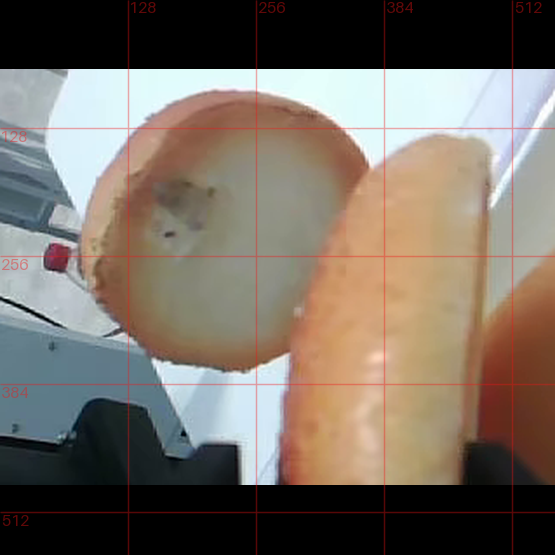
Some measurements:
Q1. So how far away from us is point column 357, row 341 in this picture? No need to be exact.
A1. Roughly 10 centimetres

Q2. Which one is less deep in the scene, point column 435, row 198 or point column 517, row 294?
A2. Point column 435, row 198

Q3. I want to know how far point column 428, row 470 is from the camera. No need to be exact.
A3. Roughly 9 centimetres

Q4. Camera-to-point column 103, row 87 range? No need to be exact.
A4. Roughly 57 centimetres

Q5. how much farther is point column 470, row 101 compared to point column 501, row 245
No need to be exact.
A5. Roughly 5 centimetres

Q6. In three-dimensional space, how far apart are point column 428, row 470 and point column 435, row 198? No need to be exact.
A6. Roughly 3 centimetres

